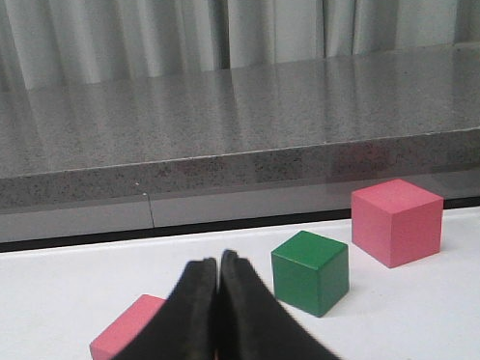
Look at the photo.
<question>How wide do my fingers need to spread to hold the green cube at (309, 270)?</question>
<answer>about 0.067m</answer>
